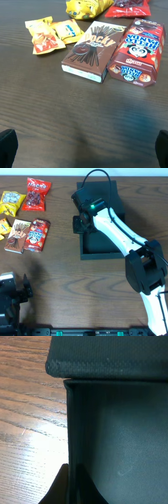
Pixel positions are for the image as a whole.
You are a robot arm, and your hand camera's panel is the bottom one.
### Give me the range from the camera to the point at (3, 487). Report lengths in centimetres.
17.9 centimetres

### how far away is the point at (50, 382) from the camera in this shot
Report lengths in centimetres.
14.1 centimetres

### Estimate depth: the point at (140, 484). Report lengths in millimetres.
154 millimetres

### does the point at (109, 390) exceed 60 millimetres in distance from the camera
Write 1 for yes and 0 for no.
1

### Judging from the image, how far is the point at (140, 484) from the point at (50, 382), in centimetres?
13.2 centimetres

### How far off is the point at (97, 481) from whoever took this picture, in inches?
6.1 inches

